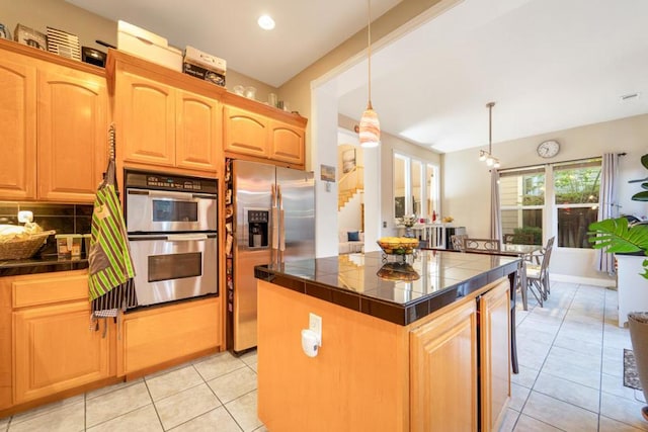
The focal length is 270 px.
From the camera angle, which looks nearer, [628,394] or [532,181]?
[628,394]

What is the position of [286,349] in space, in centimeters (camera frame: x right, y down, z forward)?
(-18, 63, 128)

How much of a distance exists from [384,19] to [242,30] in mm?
1236

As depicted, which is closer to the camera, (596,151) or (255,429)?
(255,429)

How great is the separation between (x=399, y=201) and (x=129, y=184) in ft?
15.8

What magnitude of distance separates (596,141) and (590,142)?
77 millimetres

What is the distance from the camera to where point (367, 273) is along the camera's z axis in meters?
1.32

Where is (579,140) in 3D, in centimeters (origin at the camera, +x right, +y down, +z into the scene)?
(463, -138, 492)

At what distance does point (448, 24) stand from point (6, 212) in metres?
3.55

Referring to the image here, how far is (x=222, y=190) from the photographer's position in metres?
2.40

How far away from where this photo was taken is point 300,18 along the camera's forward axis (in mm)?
2275

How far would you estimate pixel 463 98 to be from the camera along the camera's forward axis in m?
3.76

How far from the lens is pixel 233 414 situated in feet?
5.46

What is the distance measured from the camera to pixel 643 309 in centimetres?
285

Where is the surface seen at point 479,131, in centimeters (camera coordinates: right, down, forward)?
(295, -161, 515)

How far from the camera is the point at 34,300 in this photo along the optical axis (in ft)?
5.44

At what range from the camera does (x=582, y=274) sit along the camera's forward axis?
4.93 metres

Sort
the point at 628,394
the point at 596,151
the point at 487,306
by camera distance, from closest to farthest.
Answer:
the point at 487,306, the point at 628,394, the point at 596,151

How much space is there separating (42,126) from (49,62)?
1.45 feet

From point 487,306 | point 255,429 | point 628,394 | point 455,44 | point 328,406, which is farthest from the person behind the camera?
point 455,44

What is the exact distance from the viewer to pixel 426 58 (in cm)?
282

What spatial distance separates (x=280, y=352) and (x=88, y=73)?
2.37m

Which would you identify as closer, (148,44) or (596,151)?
(148,44)
